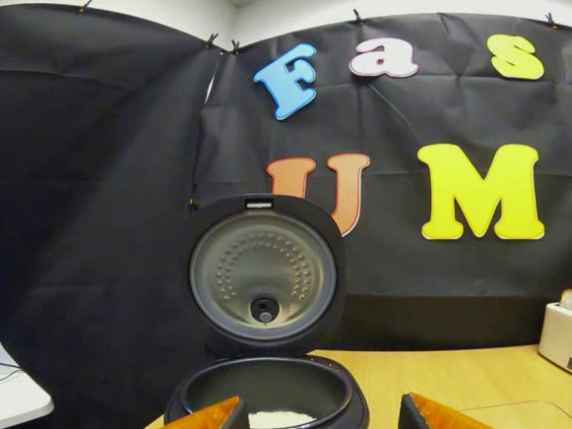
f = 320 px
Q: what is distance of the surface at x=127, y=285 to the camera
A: About 850 millimetres
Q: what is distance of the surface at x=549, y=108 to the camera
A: About 590 millimetres
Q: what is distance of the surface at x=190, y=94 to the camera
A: About 1075 millimetres
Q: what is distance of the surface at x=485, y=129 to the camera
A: About 682 millimetres
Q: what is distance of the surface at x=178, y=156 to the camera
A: About 1036 millimetres
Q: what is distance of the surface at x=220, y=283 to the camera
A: About 387 millimetres
